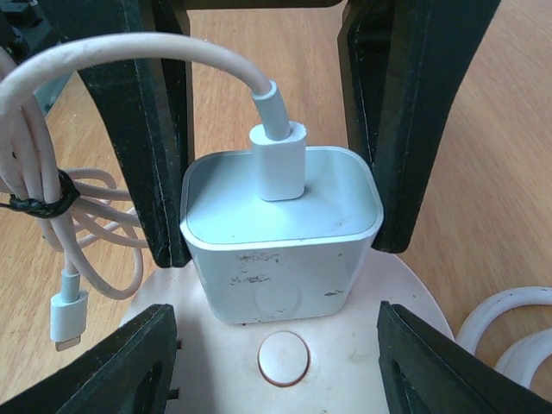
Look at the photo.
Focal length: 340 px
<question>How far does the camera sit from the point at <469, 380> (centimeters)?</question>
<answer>Its depth is about 5.5 cm.</answer>
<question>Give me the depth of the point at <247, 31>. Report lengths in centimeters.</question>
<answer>Somewhere near 28.5 cm.</answer>
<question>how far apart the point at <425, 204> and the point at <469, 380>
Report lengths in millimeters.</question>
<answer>127 mm or so.</answer>
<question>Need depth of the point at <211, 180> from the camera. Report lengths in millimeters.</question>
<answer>The depth is 75 mm.</answer>
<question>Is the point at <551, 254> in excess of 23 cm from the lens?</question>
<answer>Nope</answer>
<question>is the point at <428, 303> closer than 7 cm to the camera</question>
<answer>Nope</answer>
